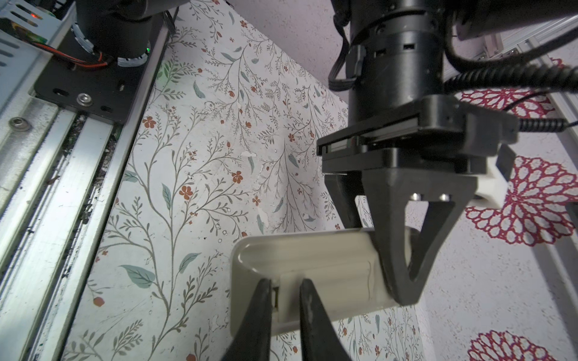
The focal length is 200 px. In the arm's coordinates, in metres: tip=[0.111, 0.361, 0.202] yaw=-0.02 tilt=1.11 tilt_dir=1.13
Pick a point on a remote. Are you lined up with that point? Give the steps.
Remote: pixel (290, 297)
Spot straight below the gripper: (280, 290)
Offset right in the picture ≈ 0.007 m
Offset up in the picture ≈ -0.003 m
Picture right, in the arm's axes = (cos(yaw), sin(yaw)) = (cos(-0.02), sin(-0.02)) = (1.000, -0.020)
Picture up, in the arm's axes = (-sin(yaw), cos(yaw)) = (0.020, 1.000)
Move = offset right · picture right + offset up · picture up = 0.007 · (1.000, -0.020) + (-0.003) · (0.020, 1.000) = (0.007, -0.003) m
New position = tip + move = (0.111, 0.361) + (0.007, -0.003) = (0.118, 0.358) m
Distance to move = √(0.007² + (-0.003)²) = 0.008 m
Lined up (within 0.02 m)? 0.008 < 0.02, so yes
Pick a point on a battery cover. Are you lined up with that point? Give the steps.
Battery cover: pixel (331, 281)
Spot straight below the gripper: (280, 290)
Offset right in the picture ≈ 0.028 m
Offset up in the picture ≈ 0.004 m
Picture right, in the arm's axes = (cos(yaw), sin(yaw)) = (cos(-0.02), sin(-0.02)) = (1.000, -0.020)
Picture up, in the arm's axes = (-sin(yaw), cos(yaw)) = (0.020, 1.000)
Move = offset right · picture right + offset up · picture up = 0.028 · (1.000, -0.020) + 0.004 · (0.020, 1.000) = (0.028, 0.003) m
New position = tip + move = (0.111, 0.361) + (0.028, 0.003) = (0.139, 0.364) m
Distance to move = √(0.028² + 0.003²) = 0.028 m
Lined up (within 0.02 m)? 0.028 ≥ 0.02, so no
